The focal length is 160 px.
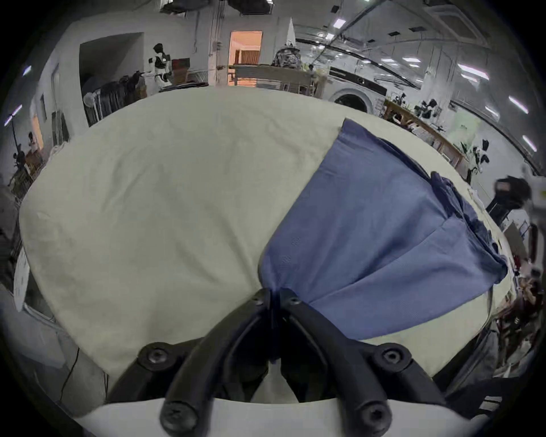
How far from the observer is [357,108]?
116.3 centimetres

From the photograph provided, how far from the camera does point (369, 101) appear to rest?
3.453 feet

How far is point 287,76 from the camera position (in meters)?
1.10

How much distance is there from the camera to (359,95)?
1041mm
